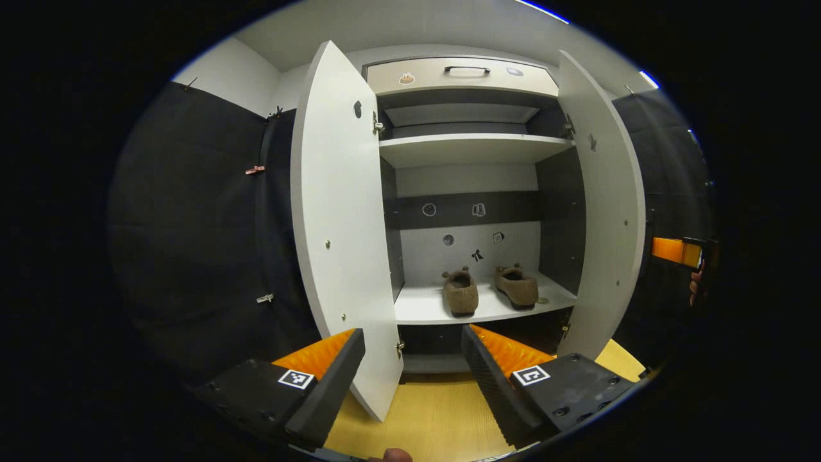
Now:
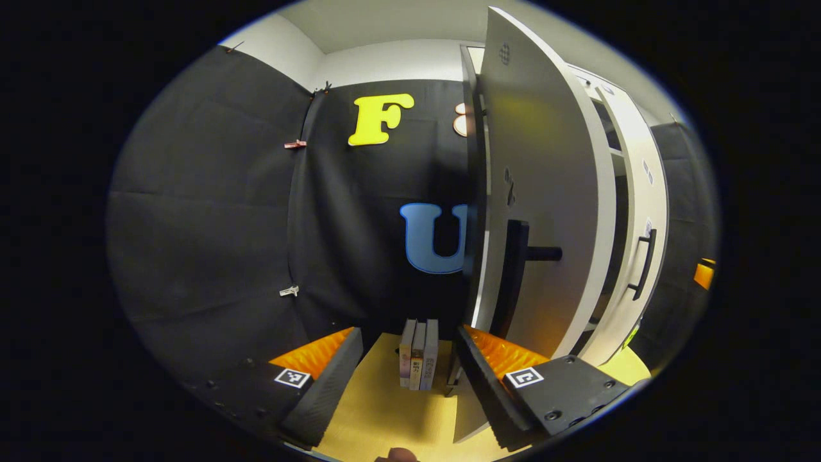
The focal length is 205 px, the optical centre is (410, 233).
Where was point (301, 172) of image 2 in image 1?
[263, 194]
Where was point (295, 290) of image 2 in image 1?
[269, 297]
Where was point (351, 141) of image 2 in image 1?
hidden
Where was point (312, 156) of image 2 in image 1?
[270, 179]
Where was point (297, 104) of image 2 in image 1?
[252, 131]
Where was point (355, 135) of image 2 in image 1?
hidden
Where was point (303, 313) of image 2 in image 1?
[279, 317]
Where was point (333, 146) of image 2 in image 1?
[286, 168]
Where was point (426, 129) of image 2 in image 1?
hidden
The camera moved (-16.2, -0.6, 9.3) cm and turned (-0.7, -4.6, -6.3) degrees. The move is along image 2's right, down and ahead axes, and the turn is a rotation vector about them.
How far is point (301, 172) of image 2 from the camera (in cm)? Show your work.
Same point in image 1: (263, 194)
Lens distortion: too large to triangulate
Depth: about 75.7 cm
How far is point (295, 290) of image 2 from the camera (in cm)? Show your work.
Same point in image 1: (269, 297)
Lens distortion: too large to triangulate
Depth: about 75.6 cm
